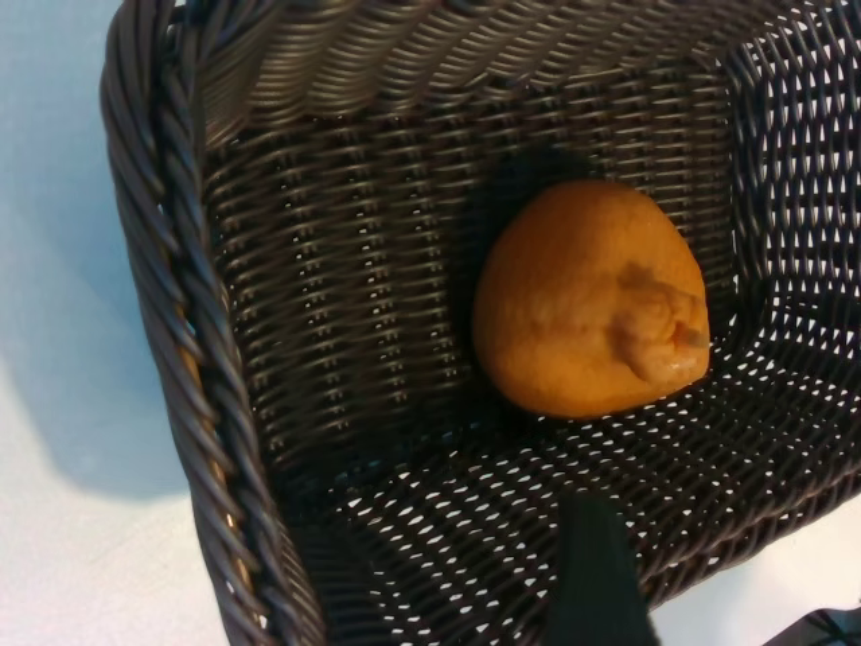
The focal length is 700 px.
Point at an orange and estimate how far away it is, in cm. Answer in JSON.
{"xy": [589, 322], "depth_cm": 15.5}
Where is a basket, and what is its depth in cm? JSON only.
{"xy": [324, 160], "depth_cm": 14.8}
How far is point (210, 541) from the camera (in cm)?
10.4
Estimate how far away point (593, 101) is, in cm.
17.7
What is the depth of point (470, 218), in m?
0.17
